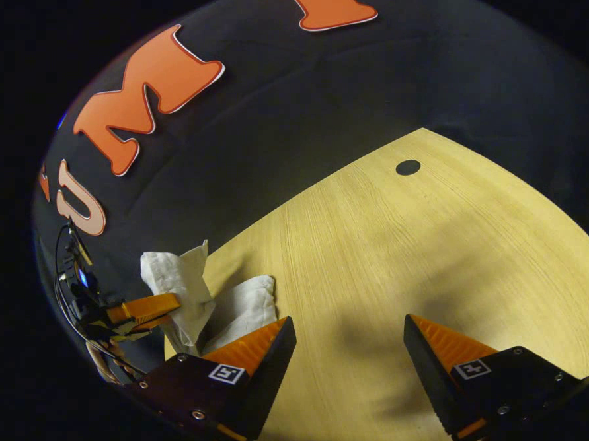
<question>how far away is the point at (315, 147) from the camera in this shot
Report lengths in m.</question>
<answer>0.481 metres.</answer>
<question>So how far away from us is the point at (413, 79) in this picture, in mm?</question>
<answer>346 millimetres.</answer>
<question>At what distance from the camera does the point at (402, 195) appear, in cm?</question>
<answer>35.1 centimetres.</answer>
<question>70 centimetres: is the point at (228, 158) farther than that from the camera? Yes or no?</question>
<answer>No.</answer>
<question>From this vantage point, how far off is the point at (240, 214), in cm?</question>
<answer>60.0 centimetres.</answer>
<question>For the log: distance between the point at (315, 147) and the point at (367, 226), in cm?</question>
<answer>25.9 centimetres.</answer>
